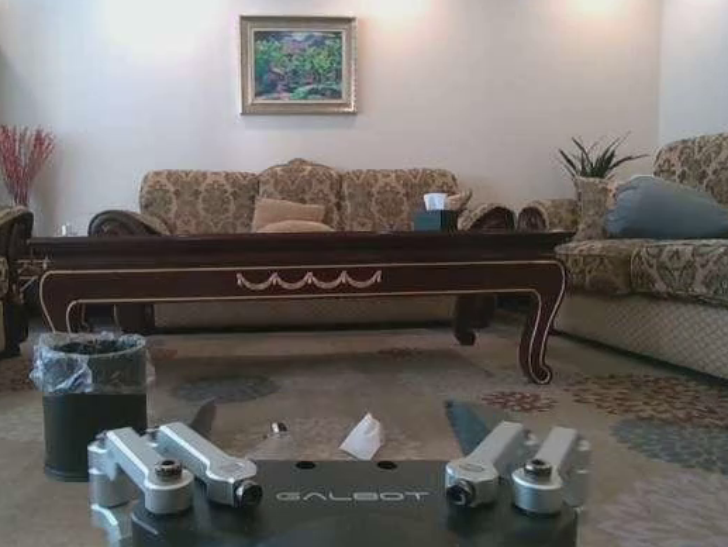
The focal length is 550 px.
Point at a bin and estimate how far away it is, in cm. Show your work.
Position in the image: (89, 377)
Opposite edges: (44, 406), (145, 406)
Span in the image = 145 - 44 = 101 px
Real span: about 20.4 cm
Depth = focal length * real span / span in the image = 550 * 20.4 / 101 = 111.1 cm
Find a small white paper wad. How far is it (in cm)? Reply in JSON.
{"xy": [364, 440], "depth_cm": 125.9}
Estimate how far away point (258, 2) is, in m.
3.763
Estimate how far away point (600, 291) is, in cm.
221.1
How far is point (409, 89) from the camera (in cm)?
385.9
